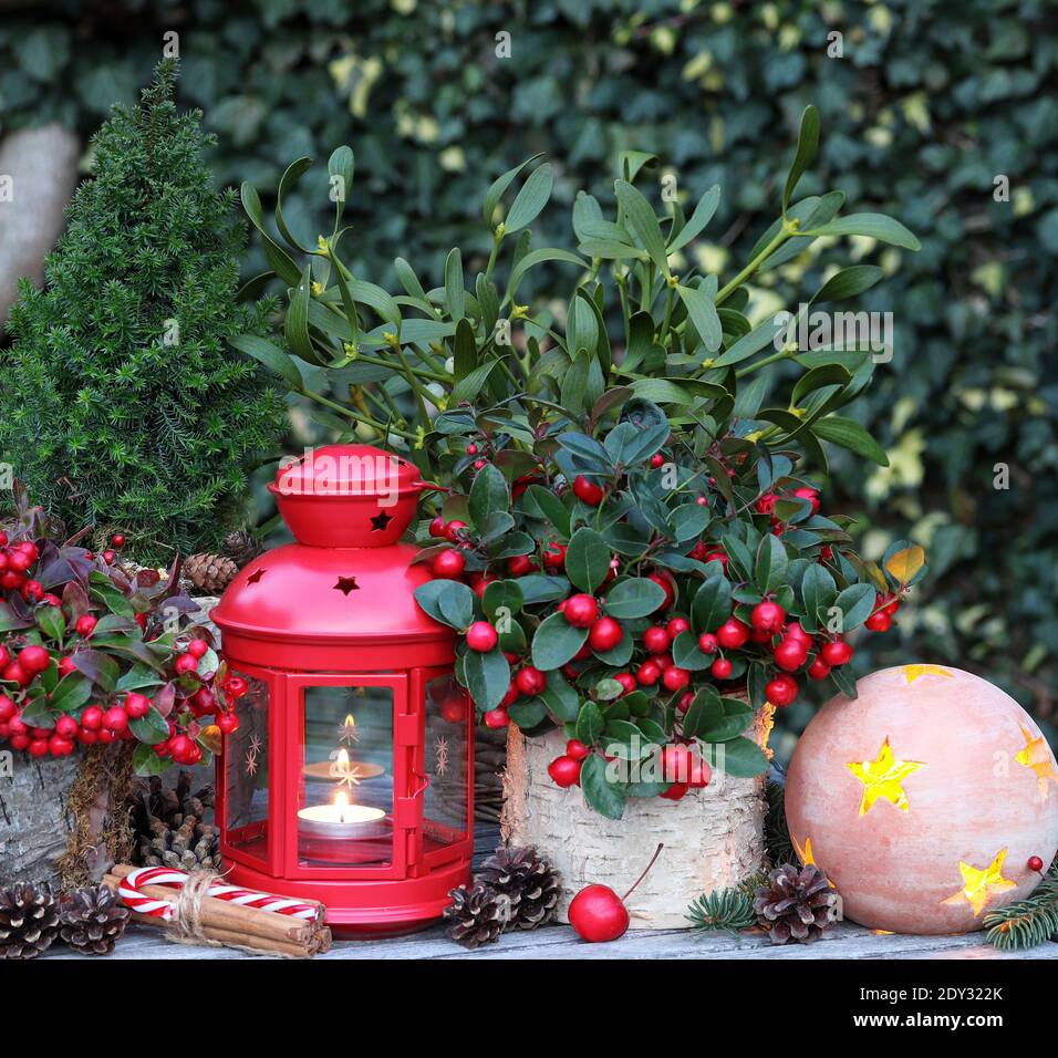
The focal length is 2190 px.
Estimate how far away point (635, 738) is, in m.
0.924
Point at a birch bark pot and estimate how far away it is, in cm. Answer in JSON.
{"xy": [631, 841], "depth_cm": 95.1}
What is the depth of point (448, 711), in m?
0.979
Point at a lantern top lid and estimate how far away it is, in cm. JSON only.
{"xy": [336, 572], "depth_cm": 95.4}
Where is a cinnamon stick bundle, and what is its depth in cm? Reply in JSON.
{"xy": [239, 922], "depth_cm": 92.1}
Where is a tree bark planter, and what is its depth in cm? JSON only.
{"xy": [23, 817], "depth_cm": 93.3}
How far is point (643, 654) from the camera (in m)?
0.946
